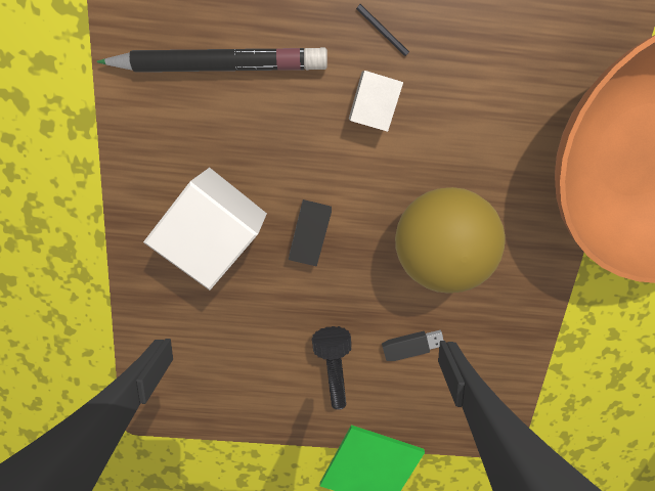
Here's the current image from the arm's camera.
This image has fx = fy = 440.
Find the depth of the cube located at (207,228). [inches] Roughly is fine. 10 inches
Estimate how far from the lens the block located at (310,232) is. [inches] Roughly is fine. 12 inches
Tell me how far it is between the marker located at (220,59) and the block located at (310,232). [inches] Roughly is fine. 5 inches
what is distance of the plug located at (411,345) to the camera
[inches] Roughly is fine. 13 inches
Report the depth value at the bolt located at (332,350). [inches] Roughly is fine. 12 inches
